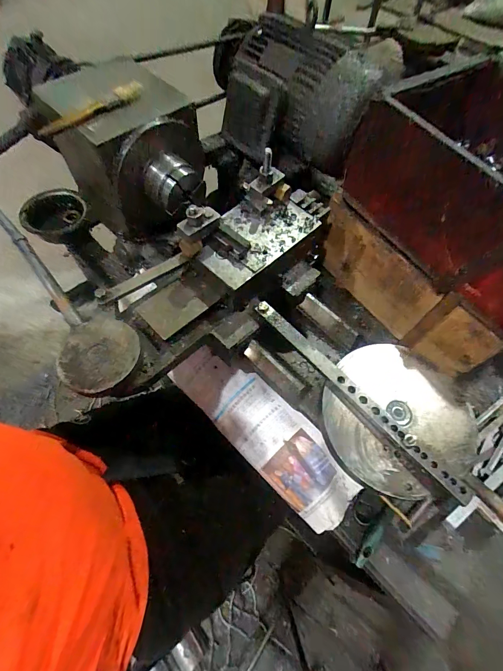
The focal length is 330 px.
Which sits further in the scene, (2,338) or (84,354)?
(2,338)

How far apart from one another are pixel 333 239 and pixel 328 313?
22.1 centimetres

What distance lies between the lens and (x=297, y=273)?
0.515m

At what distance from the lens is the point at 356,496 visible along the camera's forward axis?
492 millimetres

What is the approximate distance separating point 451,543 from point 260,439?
12.12 inches

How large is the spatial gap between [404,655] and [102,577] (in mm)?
1056

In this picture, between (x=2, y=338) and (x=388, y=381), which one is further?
(x=2, y=338)

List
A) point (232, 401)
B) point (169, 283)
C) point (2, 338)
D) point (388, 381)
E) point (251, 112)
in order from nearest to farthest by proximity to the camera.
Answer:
point (388, 381) → point (169, 283) → point (232, 401) → point (251, 112) → point (2, 338)

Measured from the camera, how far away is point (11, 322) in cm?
141.9

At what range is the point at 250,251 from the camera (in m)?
0.458

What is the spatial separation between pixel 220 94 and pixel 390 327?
64.9 cm

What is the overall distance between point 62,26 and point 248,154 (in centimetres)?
33.6

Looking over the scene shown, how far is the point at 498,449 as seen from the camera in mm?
512

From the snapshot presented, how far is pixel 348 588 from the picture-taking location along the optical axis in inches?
41.21

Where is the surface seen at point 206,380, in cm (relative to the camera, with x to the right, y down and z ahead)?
(-7.6, 7.6, 55.9)

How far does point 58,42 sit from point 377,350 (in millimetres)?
656

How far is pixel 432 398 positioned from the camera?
1.403ft

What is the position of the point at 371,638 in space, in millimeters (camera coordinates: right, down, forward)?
(350, 884, 967)

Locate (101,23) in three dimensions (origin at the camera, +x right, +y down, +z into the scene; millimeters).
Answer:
(-200, -415, 441)

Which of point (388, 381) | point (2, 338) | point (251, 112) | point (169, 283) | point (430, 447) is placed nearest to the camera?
point (430, 447)

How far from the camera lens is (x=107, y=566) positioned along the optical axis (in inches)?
13.59

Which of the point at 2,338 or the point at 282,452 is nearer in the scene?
the point at 282,452

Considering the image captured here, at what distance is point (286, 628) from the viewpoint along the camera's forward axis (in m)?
0.970
